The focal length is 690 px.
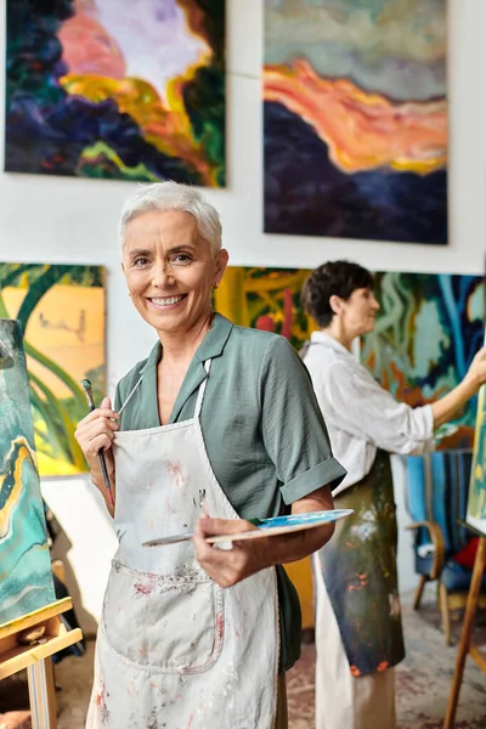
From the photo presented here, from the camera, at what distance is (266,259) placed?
3330 mm

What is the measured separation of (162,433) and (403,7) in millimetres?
3149

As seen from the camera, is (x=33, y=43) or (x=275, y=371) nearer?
(x=275, y=371)

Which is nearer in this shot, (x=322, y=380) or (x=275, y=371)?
(x=275, y=371)

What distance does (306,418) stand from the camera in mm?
1127

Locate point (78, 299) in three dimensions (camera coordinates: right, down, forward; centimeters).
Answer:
(-74, -29, 309)

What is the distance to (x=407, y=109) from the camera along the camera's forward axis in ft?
11.6

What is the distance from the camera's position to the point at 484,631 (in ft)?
11.1

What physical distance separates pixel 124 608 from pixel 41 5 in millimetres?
2726

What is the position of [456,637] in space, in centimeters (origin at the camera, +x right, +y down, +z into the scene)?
(103, 131, 331)

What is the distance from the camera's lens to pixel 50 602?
150 centimetres

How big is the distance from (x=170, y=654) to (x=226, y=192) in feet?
8.08

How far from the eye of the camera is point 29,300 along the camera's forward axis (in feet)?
9.93

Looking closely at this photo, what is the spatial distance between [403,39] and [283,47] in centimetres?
67

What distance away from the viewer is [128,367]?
318cm

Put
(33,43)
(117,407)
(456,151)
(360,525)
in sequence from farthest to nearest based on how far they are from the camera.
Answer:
(456,151)
(33,43)
(360,525)
(117,407)

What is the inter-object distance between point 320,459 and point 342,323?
53.0 inches

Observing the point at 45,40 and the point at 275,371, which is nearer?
the point at 275,371

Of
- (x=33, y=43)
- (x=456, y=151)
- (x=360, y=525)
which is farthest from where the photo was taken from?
(x=456, y=151)

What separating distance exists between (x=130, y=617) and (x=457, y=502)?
2593 millimetres

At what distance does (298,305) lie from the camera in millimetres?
3375

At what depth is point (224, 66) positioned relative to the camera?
322 cm

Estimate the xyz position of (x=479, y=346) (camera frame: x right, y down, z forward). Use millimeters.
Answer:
(1273, -95, 3707)
